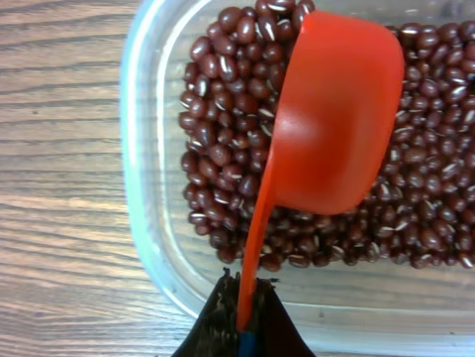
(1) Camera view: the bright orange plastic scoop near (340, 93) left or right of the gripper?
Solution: Right.
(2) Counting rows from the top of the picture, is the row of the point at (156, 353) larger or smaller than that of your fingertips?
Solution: Larger.
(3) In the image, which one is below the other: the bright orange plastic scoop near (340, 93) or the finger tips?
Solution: The finger tips.
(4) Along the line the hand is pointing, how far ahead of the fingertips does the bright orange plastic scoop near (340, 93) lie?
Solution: 0.022 metres.
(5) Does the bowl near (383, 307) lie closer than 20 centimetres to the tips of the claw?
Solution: Yep.
